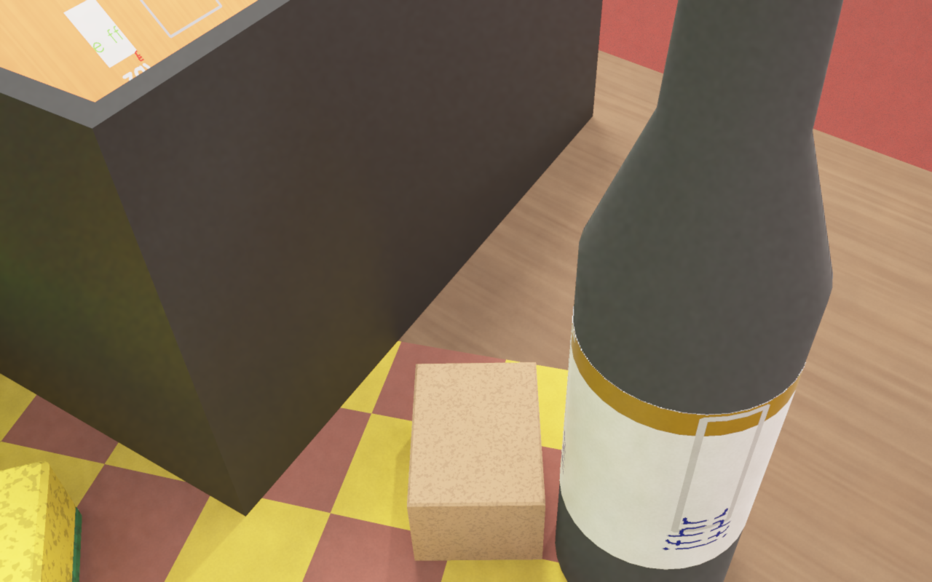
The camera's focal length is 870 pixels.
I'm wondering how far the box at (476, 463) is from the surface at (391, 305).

The distance is about 96mm.

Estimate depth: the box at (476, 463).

Its depth is about 290mm.

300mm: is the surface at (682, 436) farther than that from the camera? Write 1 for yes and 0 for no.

0

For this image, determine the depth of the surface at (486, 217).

Maybe 417mm.

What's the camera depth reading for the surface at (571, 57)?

That's 441mm.

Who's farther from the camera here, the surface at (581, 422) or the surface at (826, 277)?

The surface at (581, 422) is further away.

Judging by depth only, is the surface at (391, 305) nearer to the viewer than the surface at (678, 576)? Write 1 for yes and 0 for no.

0

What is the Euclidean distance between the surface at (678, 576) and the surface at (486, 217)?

Around 205mm.

